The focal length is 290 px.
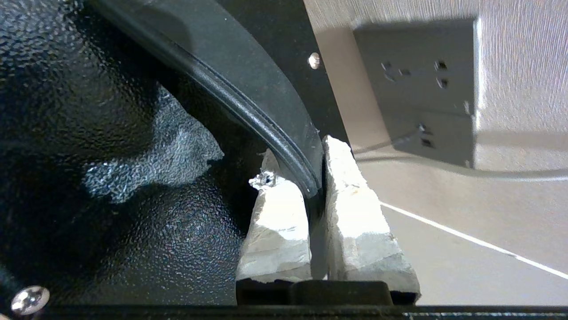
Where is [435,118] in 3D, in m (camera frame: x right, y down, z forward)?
(0.138, -0.040, 0.260)

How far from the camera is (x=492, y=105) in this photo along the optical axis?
22.0 centimetres

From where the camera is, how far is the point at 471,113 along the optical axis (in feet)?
0.769

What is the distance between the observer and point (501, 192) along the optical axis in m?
0.290

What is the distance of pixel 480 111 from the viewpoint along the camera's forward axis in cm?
23.0

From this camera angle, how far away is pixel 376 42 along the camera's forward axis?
22.9 centimetres

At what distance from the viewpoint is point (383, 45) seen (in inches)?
8.95

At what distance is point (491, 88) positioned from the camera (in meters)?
0.209

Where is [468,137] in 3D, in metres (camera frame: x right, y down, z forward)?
(0.167, -0.022, 0.258)

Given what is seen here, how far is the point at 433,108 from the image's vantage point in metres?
0.251

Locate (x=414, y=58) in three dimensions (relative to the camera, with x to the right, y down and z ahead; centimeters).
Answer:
(10.1, -8.1, 22.2)

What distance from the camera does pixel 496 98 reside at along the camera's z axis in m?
0.213
